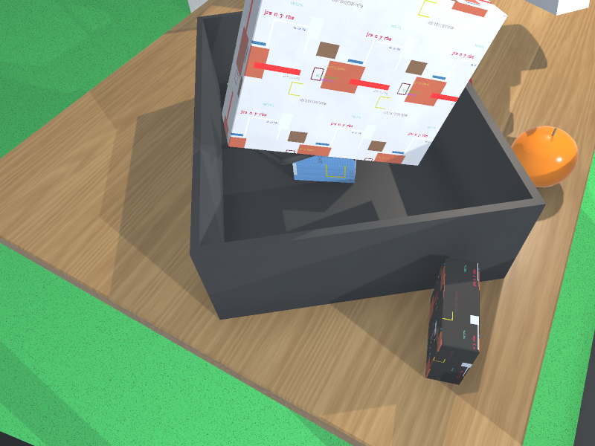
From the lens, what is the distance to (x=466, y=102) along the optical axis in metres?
0.481

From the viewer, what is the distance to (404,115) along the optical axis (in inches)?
16.94

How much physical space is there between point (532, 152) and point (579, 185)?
9.2cm

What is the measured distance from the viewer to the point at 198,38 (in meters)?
0.581

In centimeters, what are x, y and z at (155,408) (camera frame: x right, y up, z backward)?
(-37.9, -49.4, -119.0)

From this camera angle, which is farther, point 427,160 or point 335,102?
point 427,160

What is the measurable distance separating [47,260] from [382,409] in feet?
1.344

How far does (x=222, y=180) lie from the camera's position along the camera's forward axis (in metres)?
0.575

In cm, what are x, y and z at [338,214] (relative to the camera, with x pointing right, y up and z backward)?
(4.8, 1.0, -53.3)

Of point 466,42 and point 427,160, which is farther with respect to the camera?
point 427,160

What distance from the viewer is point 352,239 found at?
380 mm

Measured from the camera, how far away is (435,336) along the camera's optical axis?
38.3 centimetres

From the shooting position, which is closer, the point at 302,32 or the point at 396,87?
the point at 302,32

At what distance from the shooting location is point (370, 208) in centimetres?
53.6

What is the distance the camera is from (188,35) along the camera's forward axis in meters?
0.823

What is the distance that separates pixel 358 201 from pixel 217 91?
0.285m

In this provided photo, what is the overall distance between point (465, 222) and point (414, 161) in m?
0.119

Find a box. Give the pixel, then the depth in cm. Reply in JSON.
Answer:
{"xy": [454, 322], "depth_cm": 36.1}
